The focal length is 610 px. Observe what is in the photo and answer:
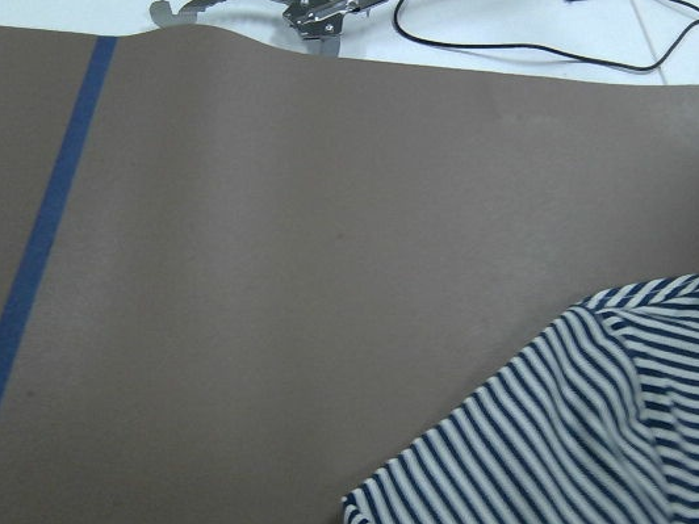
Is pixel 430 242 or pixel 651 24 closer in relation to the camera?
pixel 430 242

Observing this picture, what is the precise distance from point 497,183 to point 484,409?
11.9cm

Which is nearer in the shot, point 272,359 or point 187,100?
point 272,359

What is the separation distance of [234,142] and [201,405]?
129mm

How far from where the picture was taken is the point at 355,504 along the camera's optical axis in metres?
0.206

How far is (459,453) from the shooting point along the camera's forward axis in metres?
0.218

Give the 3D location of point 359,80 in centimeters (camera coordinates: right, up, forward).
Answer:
(0.5, 9.6, 32.5)

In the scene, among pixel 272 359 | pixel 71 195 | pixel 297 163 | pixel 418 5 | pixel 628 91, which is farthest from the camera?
pixel 418 5

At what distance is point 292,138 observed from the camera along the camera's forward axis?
11.74 inches

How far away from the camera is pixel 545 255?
0.277 m

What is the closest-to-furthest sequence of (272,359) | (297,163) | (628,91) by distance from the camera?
(272,359)
(297,163)
(628,91)

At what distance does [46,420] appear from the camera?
0.708 ft

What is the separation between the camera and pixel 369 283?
0.259 m

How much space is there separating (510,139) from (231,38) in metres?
0.155

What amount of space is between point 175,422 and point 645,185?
250 millimetres

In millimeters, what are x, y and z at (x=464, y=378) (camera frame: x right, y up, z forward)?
(46, -46, 240)

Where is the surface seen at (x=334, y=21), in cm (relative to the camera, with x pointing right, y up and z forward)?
(-1.1, 18.7, 48.0)

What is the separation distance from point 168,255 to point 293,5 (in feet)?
1.009

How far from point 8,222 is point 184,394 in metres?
0.107

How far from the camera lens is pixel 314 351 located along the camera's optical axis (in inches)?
9.44

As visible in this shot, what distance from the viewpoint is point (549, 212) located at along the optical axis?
0.953 feet

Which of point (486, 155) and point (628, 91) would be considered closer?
point (486, 155)

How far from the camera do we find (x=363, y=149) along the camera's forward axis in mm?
299
